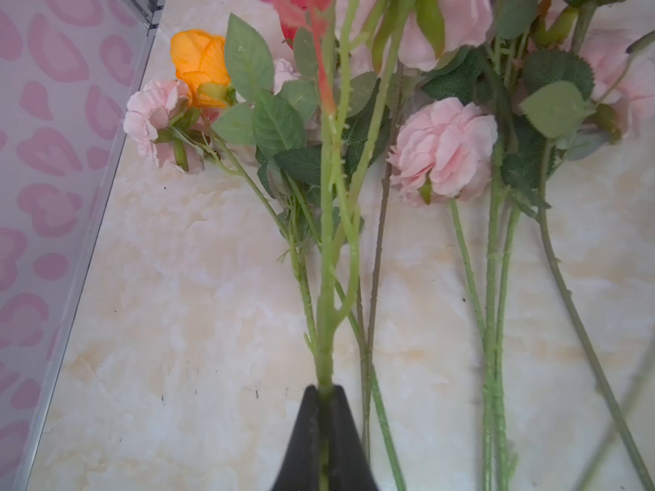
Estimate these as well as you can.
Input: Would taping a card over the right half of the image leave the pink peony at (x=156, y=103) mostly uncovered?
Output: yes
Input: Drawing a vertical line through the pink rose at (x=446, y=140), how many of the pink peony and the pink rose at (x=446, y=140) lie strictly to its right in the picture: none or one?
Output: none
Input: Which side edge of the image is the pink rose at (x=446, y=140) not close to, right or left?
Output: left
